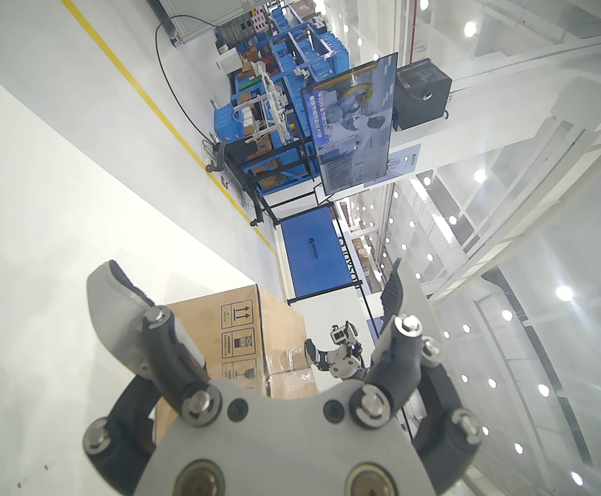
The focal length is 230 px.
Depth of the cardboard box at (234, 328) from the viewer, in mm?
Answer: It's about 304 mm away.
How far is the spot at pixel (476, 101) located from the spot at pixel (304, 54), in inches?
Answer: Best guess: 110.9 in.
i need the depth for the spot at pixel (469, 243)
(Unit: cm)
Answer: Roughly 455.3 cm.
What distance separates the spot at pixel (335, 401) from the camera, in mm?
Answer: About 62 mm from the camera.
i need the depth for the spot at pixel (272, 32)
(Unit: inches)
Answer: I'd say 163.6 in.
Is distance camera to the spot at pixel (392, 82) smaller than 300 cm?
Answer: yep
